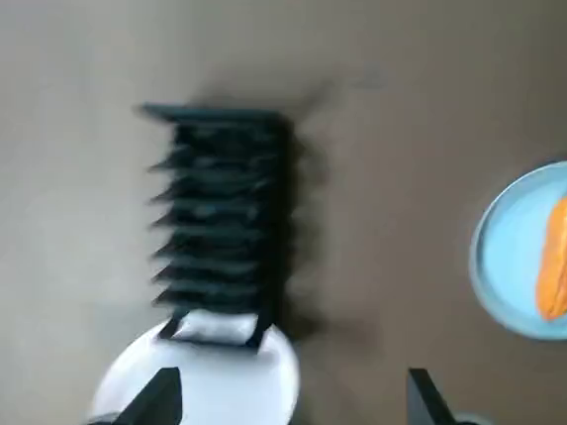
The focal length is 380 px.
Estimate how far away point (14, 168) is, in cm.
42.5
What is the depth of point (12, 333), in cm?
47.2
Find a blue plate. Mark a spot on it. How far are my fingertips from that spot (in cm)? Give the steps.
Where the fingertips would meet: at (296, 371), depth: about 15.6 cm
Blue plate: at (509, 238), depth: about 40.4 cm
Ahead = object depth - fingertip depth = 40.4 - 15.6 = 24.8 cm
Right of the fingertips: about 21.1 cm
Down from the fingertips: about -5.4 cm
Distance = sqrt(ahead^2 + right^2 + down^2) = sqrt(24.8^2 + 21.1^2 + (-5.4)^2) = 33.0 cm
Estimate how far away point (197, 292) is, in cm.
39.4
